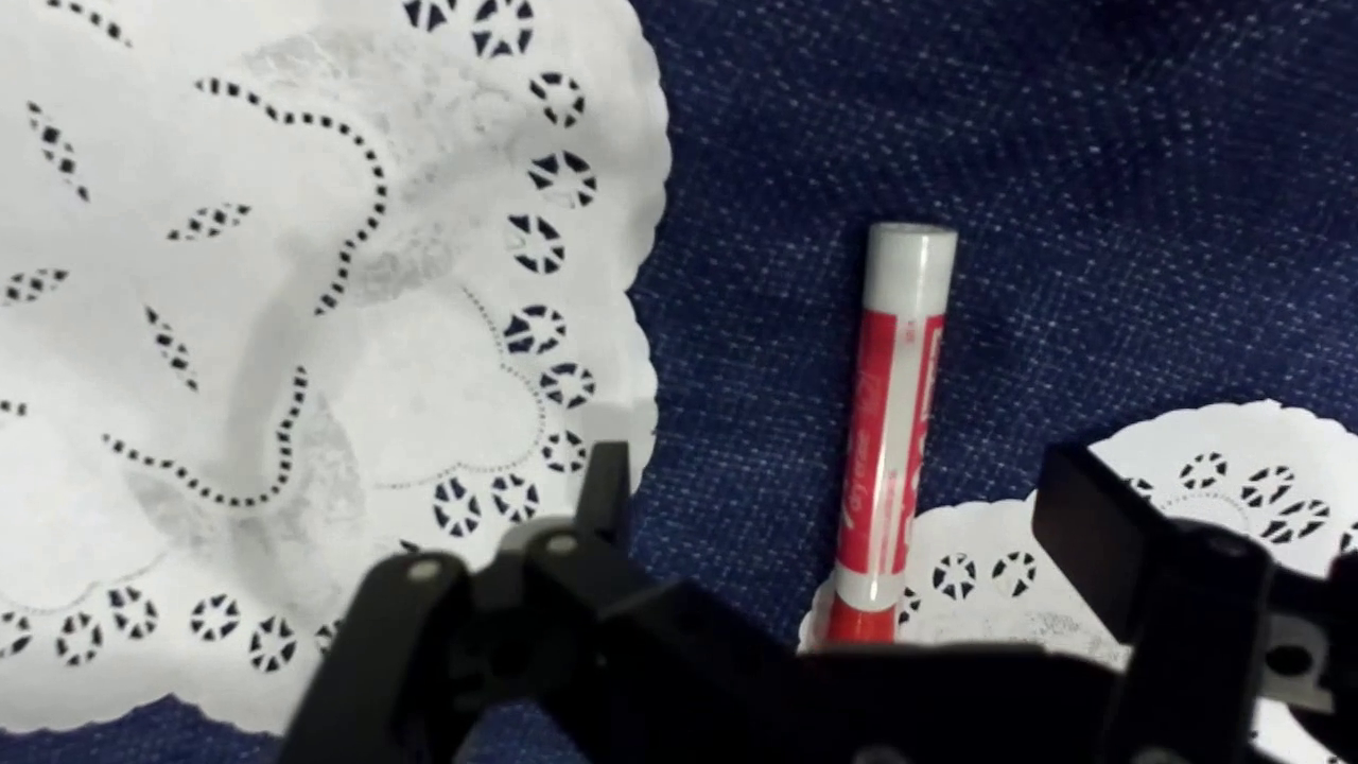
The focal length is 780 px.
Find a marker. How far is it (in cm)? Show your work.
Pixel: (912, 250)
Opposite edges: (850, 430), (924, 438)
Apparent span = √((924 − 850)² + (438 − 430)²) = 74 px
Real span ≈ 1.6 cm
Distance = focal length × real span / apparent span = 780 × 1.6 / 74 = 16.9 cm
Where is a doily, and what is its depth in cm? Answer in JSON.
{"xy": [332, 187], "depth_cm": 16.1}
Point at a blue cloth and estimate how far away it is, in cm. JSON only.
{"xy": [1119, 134], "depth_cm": 16.5}
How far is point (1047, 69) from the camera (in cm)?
16.1
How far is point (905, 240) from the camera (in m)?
0.16
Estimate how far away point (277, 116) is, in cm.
15.6
